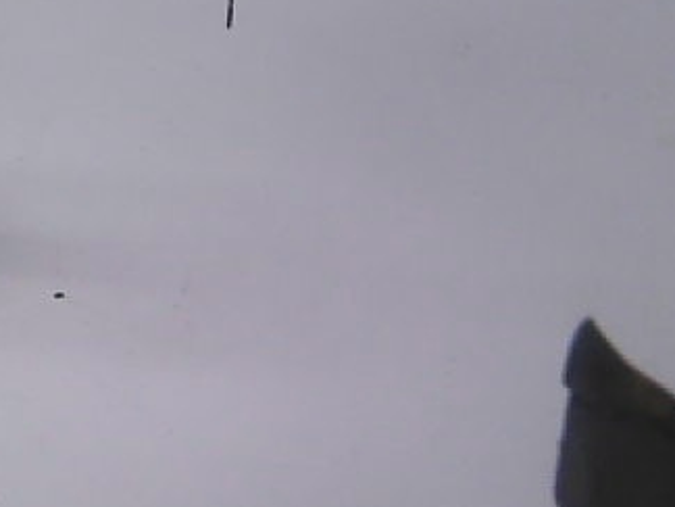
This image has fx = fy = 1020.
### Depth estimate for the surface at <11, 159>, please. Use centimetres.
35.6 cm

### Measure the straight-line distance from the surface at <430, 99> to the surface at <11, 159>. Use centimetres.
16.3 cm

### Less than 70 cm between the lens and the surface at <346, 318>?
yes

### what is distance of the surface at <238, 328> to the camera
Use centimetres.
34.7 cm

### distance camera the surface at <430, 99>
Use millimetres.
405 mm

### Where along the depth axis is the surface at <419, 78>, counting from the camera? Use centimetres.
40.8 cm

